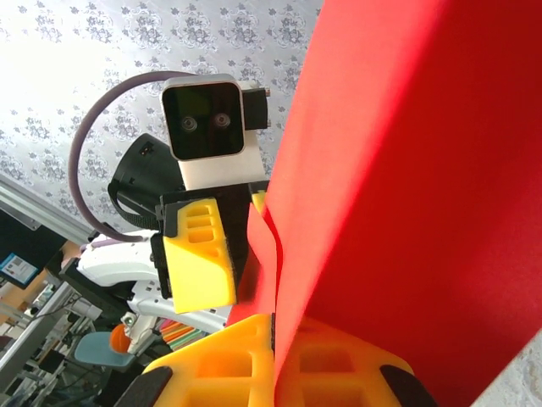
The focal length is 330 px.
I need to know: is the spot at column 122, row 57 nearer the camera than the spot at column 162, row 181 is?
no
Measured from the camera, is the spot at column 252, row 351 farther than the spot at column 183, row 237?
no
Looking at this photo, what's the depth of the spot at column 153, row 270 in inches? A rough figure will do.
roughly 15 inches
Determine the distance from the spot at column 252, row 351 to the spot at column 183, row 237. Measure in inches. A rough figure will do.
roughly 3 inches
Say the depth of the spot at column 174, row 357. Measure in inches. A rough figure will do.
roughly 3 inches
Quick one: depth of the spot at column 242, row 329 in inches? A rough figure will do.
roughly 3 inches
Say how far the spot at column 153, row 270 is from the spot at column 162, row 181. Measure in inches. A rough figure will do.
roughly 6 inches
